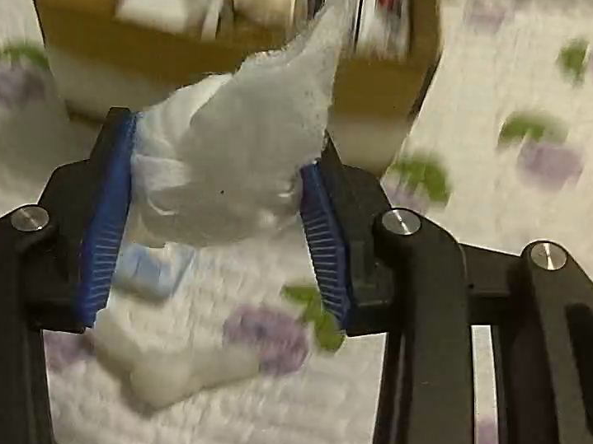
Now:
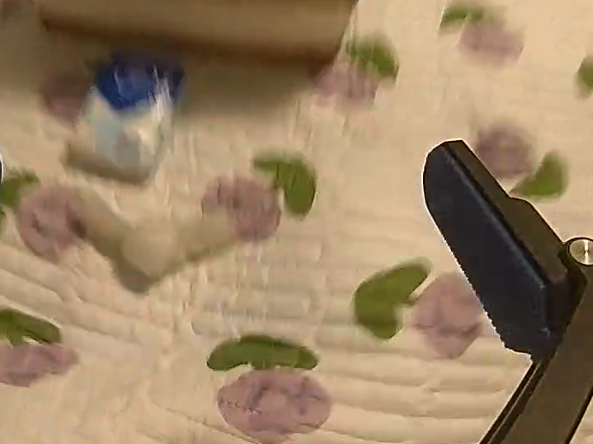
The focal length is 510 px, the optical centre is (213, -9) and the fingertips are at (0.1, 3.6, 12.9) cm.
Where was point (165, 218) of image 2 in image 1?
[181, 343]
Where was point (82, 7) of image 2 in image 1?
[110, 100]
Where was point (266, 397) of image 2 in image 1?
out of view
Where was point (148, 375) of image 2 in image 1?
out of view
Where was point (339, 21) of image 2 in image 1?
[393, 140]
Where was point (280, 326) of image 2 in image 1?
out of view
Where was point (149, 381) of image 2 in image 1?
out of view
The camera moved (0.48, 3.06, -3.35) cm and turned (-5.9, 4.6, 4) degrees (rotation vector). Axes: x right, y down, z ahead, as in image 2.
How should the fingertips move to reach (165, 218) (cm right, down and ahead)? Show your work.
Match in image 1: (181, 343)
Lens distortion: too large to triangulate
Depth ≈ 26.3 cm
Right of the camera ≈ -2.7 cm
Down from the camera ≈ 12.6 cm
Offset = (right, down, depth) − fingertips = (-2.7, 12.6, 26.3) − (0.1, 3.6, 12.9) = (-2.8, 9.0, 13.4) cm
Would the fingertips close on that exact spot? no
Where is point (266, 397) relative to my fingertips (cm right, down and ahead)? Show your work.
Match in image 1: out of view, so can't triangulate
Depth ≈ 17.3 cm
Right of the camera ≈ 2.4 cm
Down from the camera ≈ 18.2 cm
Offset = (right, down, depth) − fingertips = (2.4, 18.2, 17.3) − (0.1, 3.6, 12.9) = (2.3, 14.6, 4.4) cm
Would the fingertips close on that exact spot? no
